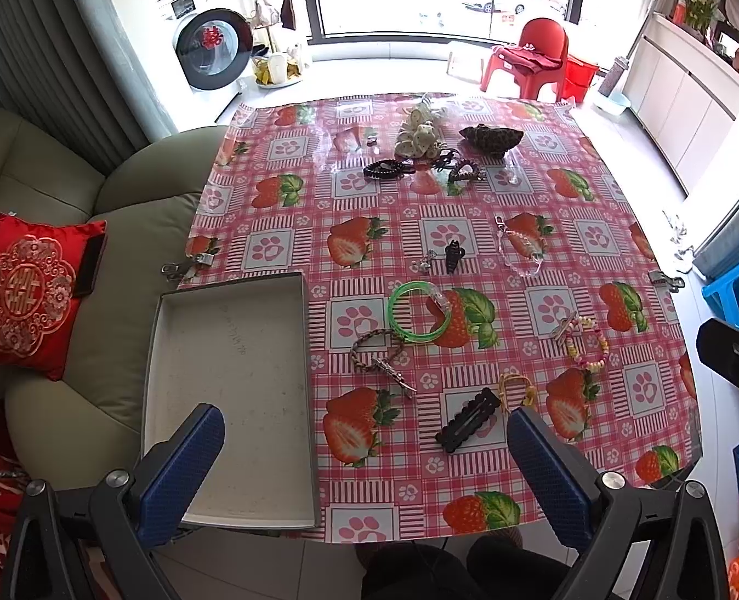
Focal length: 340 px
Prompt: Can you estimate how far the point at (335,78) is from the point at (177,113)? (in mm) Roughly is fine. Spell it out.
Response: One thousand three hundred fifteen millimetres

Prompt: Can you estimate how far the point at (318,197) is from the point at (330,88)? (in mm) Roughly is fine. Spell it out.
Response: One thousand seven hundred twenty-eight millimetres

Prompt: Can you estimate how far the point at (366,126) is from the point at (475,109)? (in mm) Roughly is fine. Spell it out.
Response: Two hundred forty-three millimetres

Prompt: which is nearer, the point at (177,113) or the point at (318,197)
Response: The point at (318,197)

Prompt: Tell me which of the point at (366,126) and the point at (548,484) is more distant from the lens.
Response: The point at (366,126)

